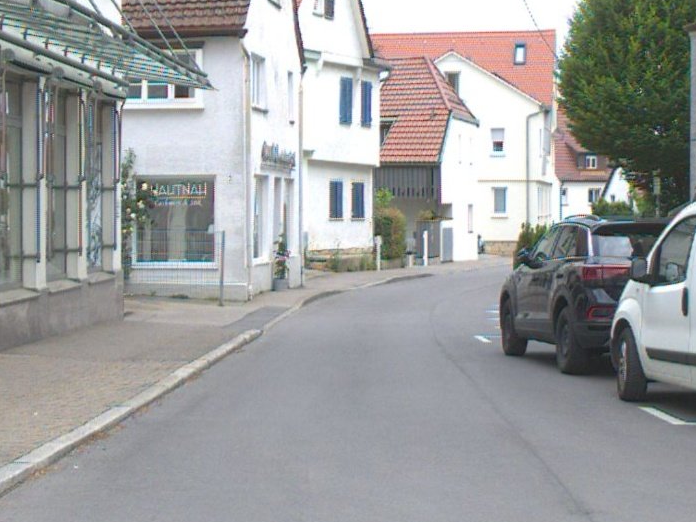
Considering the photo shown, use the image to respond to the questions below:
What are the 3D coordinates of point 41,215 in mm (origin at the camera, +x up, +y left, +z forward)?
(523, 3668, 19217)

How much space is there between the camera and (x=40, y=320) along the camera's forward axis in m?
19.1

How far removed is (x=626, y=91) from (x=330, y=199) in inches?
372

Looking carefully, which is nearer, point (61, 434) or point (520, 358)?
point (61, 434)

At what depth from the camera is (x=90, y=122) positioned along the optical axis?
71.6 ft

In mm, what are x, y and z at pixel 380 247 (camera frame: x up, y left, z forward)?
(426, -1057, 53383)

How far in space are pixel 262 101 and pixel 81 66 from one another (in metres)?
12.3

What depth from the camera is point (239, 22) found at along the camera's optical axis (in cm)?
3058

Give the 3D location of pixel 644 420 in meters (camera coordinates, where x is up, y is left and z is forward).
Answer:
(-1.15, -2.26, 12.42)

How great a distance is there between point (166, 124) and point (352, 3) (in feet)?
58.9

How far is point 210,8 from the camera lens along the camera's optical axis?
31.0 meters

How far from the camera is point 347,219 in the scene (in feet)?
163

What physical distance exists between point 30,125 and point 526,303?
20.4 ft

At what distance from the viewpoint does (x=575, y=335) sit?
1598 centimetres

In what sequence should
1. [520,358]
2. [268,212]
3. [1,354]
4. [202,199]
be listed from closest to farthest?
[1,354] → [520,358] → [268,212] → [202,199]

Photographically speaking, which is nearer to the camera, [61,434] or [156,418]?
[61,434]

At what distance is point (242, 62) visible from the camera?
30.8 m

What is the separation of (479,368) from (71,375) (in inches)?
164

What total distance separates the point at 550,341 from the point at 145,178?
1509cm

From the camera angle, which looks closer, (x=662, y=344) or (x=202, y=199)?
(x=662, y=344)

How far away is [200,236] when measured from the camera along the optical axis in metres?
35.9

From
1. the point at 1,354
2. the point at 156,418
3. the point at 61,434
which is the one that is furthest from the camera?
the point at 1,354

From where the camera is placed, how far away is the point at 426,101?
66.6 m
